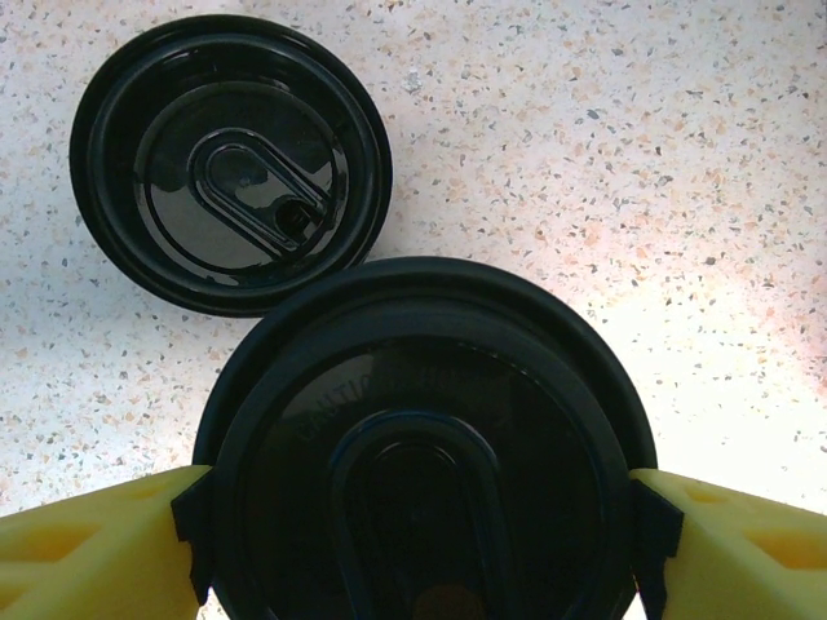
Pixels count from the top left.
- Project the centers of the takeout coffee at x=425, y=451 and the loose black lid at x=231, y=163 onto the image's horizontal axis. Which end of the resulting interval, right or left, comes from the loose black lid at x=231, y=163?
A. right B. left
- B. left
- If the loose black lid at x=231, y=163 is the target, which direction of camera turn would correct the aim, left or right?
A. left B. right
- A. left
